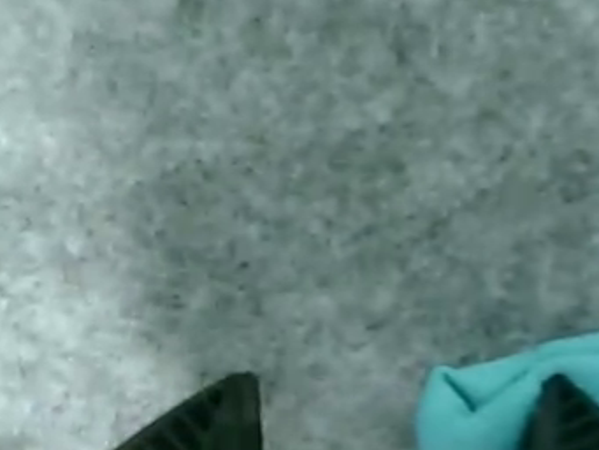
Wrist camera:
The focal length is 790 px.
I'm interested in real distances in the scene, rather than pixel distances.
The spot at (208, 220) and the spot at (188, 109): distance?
0.6 inches.
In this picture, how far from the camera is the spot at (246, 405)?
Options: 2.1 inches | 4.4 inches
4.4 inches
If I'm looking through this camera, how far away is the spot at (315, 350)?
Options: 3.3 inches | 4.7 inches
4.7 inches
